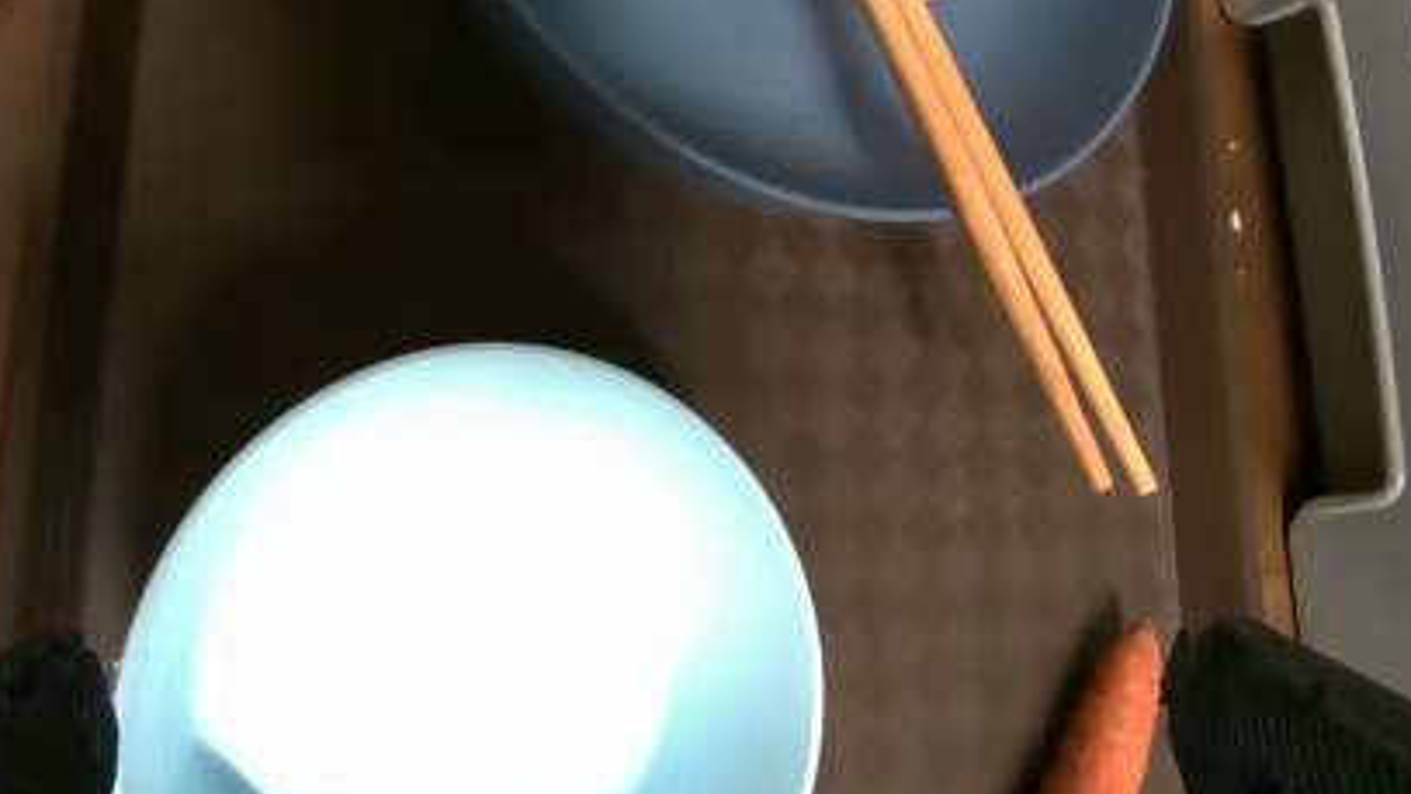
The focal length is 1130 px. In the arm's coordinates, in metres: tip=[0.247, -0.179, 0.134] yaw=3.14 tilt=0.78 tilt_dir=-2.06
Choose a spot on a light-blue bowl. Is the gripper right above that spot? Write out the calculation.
Light-blue bowl: pixel (473, 684)
Where the gripper would land: (330, 602)
Offset right in the picture ~ 0.029 m
Offset up in the picture ~ -0.016 m
Picture right, in the arm's axes = (cos(yaw), sin(yaw)) = (cos(3.14), sin(3.14)) = (-1.000, 0.002)
Picture up, in the arm's axes = (-sin(yaw), cos(yaw)) = (-0.002, -1.000)
Move = offset right * picture right + offset up * picture up = 0.029 * (-1.000, 0.002) + (-0.016) * (-0.002, -1.000) = (-0.029, 0.016) m
Target = tip + move = (0.247, -0.179) + (-0.029, 0.016) = (0.218, -0.163) m
Length of the move = sqrt((-0.029)**2 + 0.016**2) = 0.033 m
Lined up (within 0.02 m)? 0.033 >= 0.02, so no
